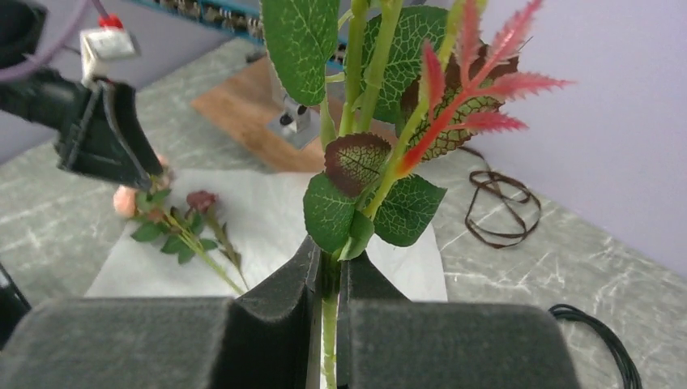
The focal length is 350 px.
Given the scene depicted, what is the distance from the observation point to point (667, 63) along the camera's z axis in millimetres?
434

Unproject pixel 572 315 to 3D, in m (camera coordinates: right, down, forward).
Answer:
(0.339, 0.187, 0.530)

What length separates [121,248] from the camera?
1.863ft

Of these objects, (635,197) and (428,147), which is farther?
(635,197)

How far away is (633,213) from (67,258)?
92.6cm

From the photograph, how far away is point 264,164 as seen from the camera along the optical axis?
67.3 cm

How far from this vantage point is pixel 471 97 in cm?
8.3

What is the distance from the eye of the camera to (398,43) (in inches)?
3.68

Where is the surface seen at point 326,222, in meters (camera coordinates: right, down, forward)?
(-0.006, 0.008, 0.095)

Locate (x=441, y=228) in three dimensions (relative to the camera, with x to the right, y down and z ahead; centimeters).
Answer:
(16.0, 6.3, 61.7)

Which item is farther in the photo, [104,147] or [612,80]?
[612,80]

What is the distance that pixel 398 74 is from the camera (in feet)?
0.315

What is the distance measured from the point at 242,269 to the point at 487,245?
1.346 ft

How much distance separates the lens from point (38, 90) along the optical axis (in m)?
0.370

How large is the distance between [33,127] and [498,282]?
2.957 ft

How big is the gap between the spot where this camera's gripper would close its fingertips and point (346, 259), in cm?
4.4

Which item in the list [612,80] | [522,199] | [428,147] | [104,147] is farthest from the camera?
[522,199]

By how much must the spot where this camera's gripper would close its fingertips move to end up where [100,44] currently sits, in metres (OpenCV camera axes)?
(-0.264, -0.179, 0.225)

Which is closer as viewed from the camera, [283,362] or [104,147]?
[283,362]

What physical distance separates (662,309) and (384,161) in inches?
27.62

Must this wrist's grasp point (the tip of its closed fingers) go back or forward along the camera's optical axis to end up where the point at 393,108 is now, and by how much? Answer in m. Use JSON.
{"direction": "back", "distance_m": 0.049}

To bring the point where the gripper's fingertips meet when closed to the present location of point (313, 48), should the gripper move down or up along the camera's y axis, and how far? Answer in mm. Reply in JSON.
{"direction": "up", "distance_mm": 52}

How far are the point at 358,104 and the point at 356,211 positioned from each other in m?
0.030

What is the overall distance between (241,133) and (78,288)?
1.228 feet

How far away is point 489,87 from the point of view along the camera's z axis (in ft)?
0.272

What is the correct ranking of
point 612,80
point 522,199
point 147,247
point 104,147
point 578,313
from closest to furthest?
point 104,147 → point 612,80 → point 578,313 → point 147,247 → point 522,199

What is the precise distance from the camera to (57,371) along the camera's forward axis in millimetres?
29
